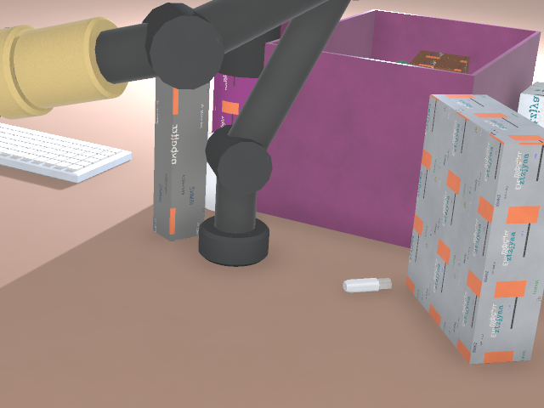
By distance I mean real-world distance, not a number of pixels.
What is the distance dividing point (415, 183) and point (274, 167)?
0.185 meters

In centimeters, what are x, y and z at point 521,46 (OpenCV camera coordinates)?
(33.3, -21.1, 122.3)

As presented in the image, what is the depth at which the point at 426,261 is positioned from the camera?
3.123 feet

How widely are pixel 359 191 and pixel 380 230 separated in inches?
2.13

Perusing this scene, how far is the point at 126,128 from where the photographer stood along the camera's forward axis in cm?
150.9

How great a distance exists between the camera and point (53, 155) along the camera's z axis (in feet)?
4.278

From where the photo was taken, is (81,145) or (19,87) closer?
(19,87)

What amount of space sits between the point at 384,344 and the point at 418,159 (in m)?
0.274

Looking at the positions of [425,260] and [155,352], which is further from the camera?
[425,260]

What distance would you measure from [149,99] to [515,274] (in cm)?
100.6

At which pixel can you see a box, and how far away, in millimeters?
(480, 227), 827 millimeters

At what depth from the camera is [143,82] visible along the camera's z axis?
5.956 feet

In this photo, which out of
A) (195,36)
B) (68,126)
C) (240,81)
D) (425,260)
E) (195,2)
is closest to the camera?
(195,36)

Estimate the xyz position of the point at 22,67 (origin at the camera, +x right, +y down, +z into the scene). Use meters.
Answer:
(-0.217, -0.119, 0.798)

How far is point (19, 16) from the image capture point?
2421 mm

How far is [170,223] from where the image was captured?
1.073 meters

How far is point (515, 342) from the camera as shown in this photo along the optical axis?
0.858 m

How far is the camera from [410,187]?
1086 mm
